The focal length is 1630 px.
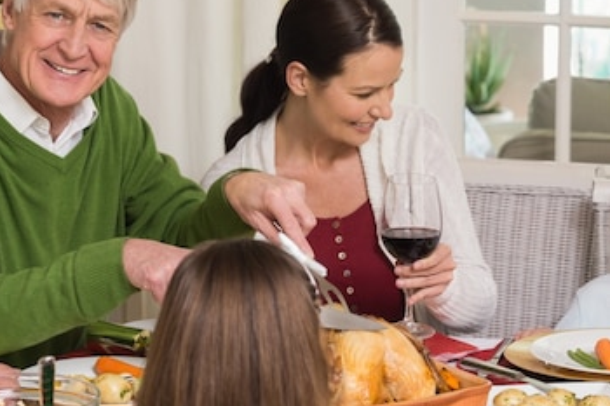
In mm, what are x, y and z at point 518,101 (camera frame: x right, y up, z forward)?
(495, 234, 3794)

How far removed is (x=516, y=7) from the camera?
3.74 m

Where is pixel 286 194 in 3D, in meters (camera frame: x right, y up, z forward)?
(-0.03, 0.01, 2.34)

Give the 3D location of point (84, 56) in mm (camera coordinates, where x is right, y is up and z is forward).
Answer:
(-339, 225, 2497)

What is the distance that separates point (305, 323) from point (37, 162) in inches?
46.7

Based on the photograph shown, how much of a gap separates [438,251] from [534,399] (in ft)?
1.58

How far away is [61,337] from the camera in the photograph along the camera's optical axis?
258cm

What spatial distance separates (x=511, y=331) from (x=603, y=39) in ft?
2.98

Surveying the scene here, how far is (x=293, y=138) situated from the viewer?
9.62ft

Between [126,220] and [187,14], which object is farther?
[187,14]

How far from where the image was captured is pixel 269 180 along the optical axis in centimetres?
240

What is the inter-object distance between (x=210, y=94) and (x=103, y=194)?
984mm

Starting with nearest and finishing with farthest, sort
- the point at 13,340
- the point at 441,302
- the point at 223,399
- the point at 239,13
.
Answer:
the point at 223,399, the point at 13,340, the point at 441,302, the point at 239,13

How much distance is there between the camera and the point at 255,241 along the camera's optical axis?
1.51 m

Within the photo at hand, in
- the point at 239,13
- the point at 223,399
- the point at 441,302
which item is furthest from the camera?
the point at 239,13

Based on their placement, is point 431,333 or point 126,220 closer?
point 431,333

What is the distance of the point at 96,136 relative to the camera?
8.68ft

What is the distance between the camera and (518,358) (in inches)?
90.9

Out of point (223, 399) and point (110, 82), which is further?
point (110, 82)

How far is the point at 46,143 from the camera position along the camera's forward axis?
2557 millimetres

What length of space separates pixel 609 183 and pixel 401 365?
3.74ft

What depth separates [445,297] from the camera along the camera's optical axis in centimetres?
263

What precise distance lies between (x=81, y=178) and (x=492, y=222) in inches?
34.3
